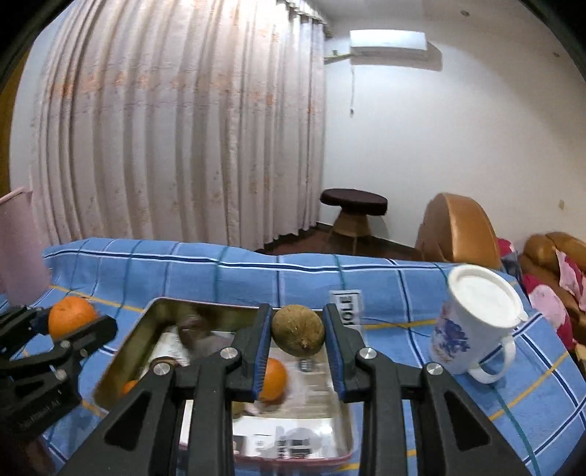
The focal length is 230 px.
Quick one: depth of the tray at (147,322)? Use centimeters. 19.3
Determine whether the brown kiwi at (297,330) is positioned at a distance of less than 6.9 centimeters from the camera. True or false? False.
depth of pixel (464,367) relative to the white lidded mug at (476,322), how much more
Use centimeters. 2.6
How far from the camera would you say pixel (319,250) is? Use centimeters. 207.1
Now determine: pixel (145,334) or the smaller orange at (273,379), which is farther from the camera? pixel (145,334)
